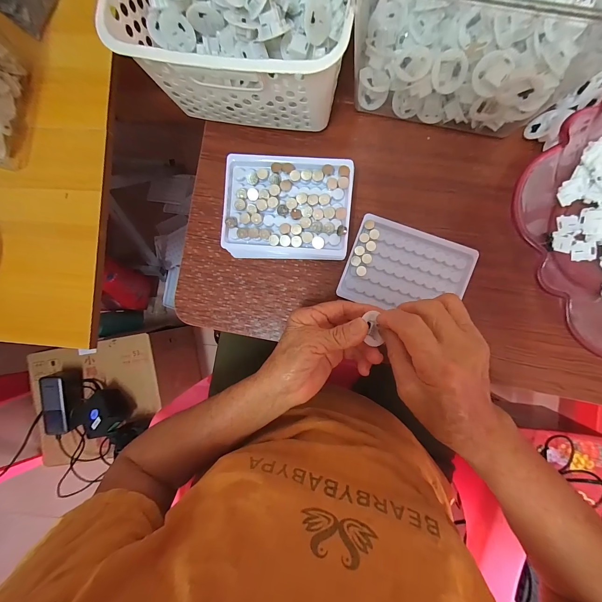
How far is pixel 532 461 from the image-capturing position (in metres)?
0.216

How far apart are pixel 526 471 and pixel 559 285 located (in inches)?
7.67

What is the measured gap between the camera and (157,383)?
2.202 ft

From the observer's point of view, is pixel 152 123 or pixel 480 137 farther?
pixel 152 123

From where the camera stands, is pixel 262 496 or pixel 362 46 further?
pixel 362 46

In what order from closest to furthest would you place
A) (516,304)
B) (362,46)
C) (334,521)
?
(334,521) < (362,46) < (516,304)

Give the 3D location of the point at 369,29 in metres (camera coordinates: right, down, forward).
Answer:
(0.069, -0.271, 0.280)

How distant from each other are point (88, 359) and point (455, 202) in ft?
2.681

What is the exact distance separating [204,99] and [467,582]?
0.472 metres

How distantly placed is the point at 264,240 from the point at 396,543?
279 millimetres

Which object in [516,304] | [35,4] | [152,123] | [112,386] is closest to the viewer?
[516,304]

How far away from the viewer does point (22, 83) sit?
1.283 feet

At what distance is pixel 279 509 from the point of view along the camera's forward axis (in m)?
0.219

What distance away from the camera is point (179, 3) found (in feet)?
0.824

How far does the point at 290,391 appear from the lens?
25.9 cm

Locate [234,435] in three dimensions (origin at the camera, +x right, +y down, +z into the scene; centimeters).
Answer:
(-6.9, 13.8, 28.9)

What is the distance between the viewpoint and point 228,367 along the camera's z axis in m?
0.458

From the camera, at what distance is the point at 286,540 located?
201 mm

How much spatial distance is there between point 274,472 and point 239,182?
0.931ft

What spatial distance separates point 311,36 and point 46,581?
1.468 feet

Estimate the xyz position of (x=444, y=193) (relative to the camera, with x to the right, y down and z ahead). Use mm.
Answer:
(163, -122, 319)

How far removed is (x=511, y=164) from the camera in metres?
0.308

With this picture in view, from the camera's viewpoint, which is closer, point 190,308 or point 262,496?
point 262,496
